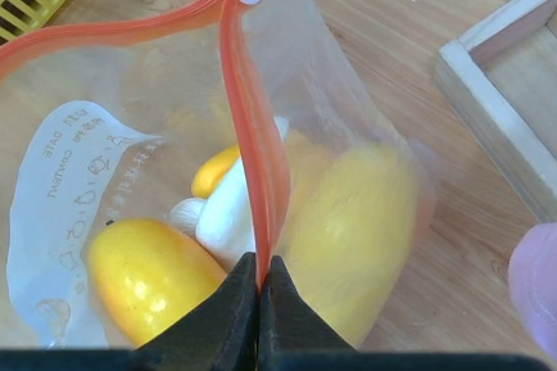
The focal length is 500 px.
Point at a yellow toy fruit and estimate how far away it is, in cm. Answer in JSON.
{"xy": [152, 272], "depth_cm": 23.3}
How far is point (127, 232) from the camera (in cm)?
24.6
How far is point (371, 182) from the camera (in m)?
0.25
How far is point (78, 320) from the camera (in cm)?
22.6
